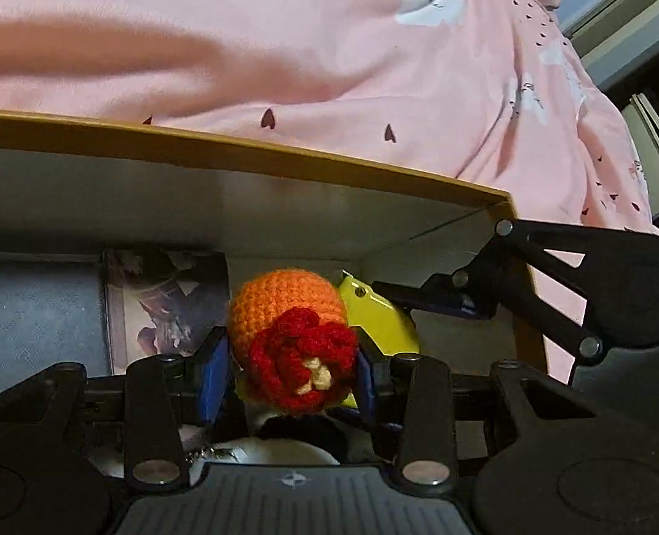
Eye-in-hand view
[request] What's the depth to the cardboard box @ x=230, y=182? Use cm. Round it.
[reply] Around 14 cm.
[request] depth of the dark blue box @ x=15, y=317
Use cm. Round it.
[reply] Roughly 13 cm.
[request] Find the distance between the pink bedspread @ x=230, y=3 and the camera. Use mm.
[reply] Looks like 238 mm.
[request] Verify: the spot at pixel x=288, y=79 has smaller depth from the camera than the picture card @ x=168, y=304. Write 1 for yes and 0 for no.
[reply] 0
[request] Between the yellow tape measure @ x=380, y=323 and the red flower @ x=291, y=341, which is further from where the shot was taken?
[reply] The yellow tape measure sits farther back.
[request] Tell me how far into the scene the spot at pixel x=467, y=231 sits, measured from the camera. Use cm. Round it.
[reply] It's roughly 21 cm from the lens.
